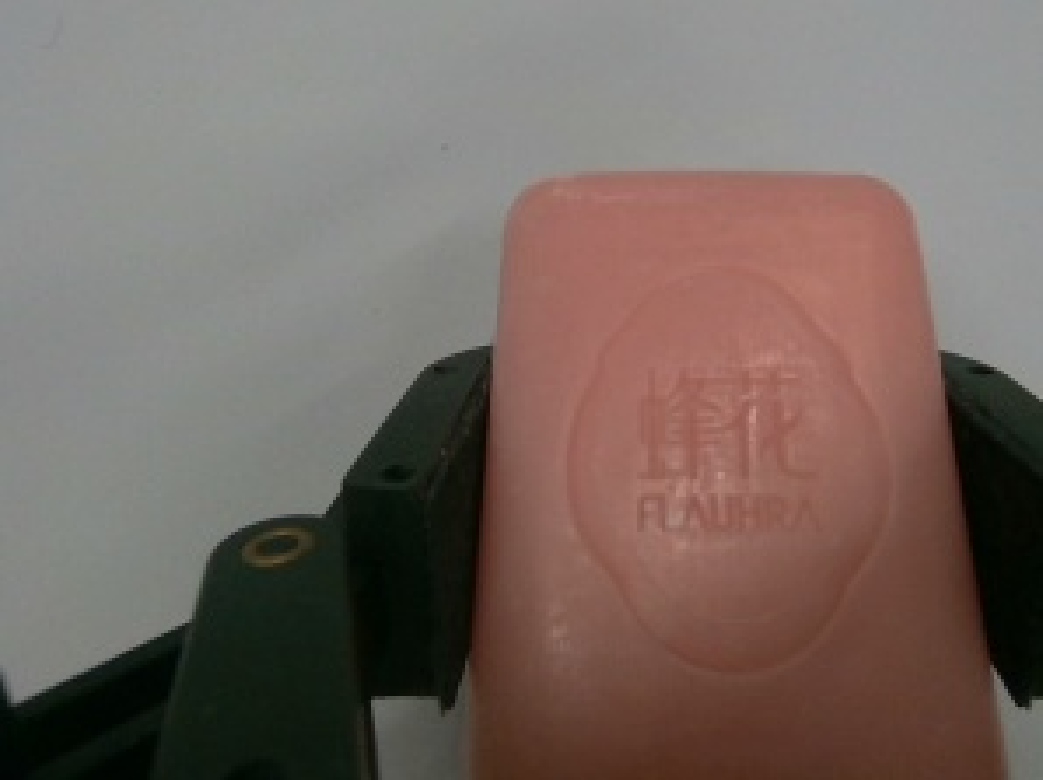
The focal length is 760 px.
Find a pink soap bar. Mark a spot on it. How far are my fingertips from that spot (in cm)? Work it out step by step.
Where the fingertips would meet: at (688, 411), depth ≈ 11.4 cm
Pink soap bar: at (729, 631), depth ≈ 6.6 cm
Forward = object depth − fingertip depth = 6.6 − 11.4 = -4.8 cm
Right of the fingertips ≈ 0.0 cm
Down from the fingertips ≈ 1.6 cm
Straight-line distance = √(forward² + right² + down²) = √((-4.8)² + 0.0² + 1.6²) = 5.1 cm
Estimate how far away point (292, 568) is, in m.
0.060
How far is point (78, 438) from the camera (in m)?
0.115
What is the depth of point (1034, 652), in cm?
6.8
